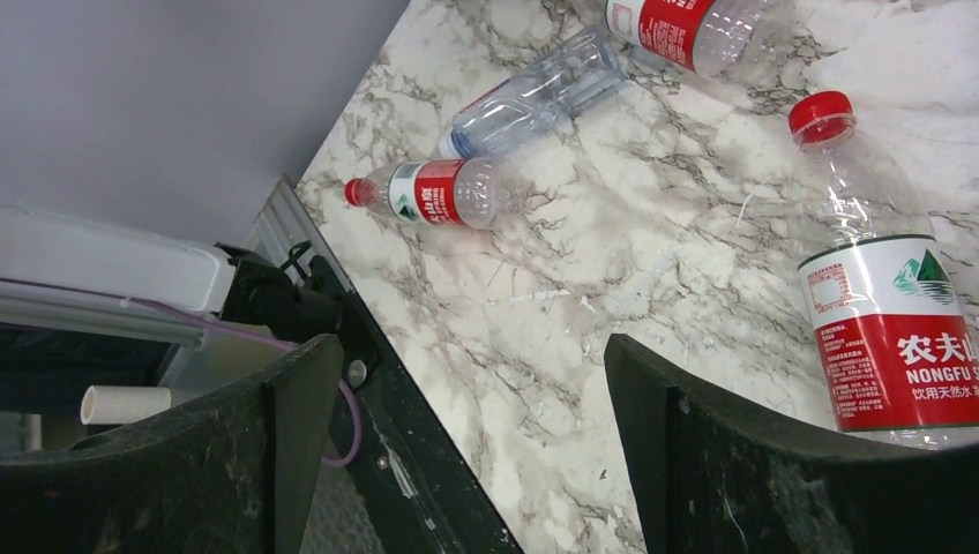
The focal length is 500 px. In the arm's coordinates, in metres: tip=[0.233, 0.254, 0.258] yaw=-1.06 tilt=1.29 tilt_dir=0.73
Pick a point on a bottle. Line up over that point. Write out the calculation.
Bottle: at (895, 345)
Spot straight below the gripper: (701, 402)
Gap right in the image ≈ 0.108 m
Gap up in the image ≈ 0.013 m
Image right, in the arm's axes = (cos(yaw), sin(yaw)) = (cos(-1.06), sin(-1.06)) = (0.489, -0.872)
Image up, in the arm's axes = (-sin(yaw), cos(yaw)) = (0.872, 0.489)
Move = gap right · image right + gap up · image up = 0.108 · (0.489, -0.872) + 0.013 · (0.872, 0.489) = (0.064, -0.088) m
Target = tip + move = (0.233, 0.254) + (0.064, -0.088) = (0.297, 0.166) m
Length of the move = √(0.064² + (-0.088)²) = 0.109 m
Lined up to begin with (within 0.02 m)? 0.109 ≥ 0.02, so no
